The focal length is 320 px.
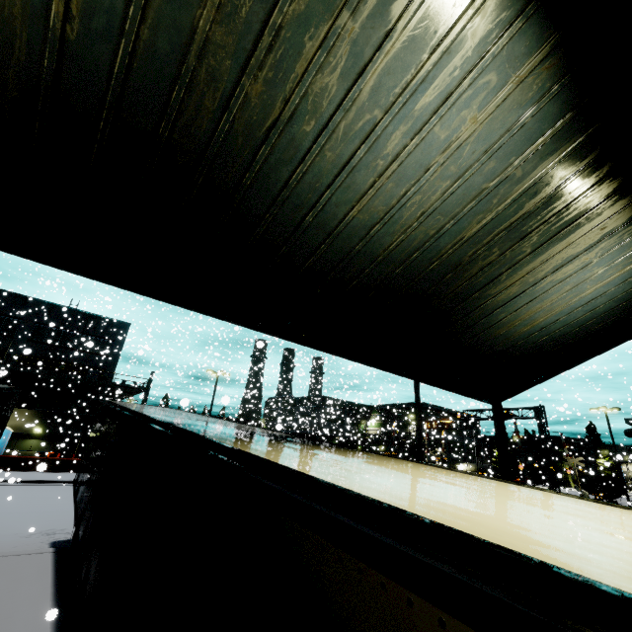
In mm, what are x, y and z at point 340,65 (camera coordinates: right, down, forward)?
(240, -2483, 3135)

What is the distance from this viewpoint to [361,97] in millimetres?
3371

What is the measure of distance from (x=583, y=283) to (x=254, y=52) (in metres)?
7.31

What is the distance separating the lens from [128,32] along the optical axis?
2723mm

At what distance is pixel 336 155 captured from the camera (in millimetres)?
3787

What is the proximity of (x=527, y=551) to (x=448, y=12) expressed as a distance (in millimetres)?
4137

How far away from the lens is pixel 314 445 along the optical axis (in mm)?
4355

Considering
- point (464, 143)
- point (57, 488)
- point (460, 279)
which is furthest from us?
point (57, 488)

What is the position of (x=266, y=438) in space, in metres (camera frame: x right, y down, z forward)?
(-0.67, 1.66, 4.27)

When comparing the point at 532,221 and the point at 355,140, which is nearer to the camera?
the point at 355,140

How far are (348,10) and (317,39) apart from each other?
0.34 meters

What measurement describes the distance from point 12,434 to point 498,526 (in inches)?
1601

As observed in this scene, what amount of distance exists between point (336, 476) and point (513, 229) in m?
5.00

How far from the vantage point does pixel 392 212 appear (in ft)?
14.8

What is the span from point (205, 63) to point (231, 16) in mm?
438

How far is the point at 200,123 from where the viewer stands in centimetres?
332

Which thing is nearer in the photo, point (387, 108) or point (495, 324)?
point (387, 108)

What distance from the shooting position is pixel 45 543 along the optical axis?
1020 cm

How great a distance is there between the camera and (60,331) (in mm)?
32812

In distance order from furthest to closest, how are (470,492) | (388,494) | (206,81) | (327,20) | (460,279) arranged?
1. (460,279)
2. (206,81)
3. (327,20)
4. (470,492)
5. (388,494)

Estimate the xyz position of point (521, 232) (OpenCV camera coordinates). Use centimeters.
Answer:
(339, -137, 520)

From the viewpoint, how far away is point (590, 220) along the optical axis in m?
5.24

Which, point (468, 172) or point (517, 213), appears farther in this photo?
point (517, 213)
